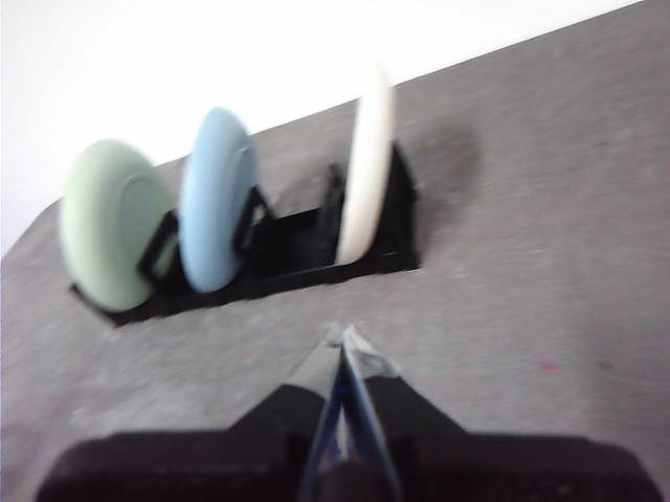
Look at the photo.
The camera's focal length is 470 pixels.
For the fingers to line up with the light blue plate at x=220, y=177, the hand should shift 11 cm left.
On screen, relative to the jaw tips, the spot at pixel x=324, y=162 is higher.
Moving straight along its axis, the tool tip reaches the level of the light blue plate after 31 cm.
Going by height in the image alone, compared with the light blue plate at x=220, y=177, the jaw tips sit lower.
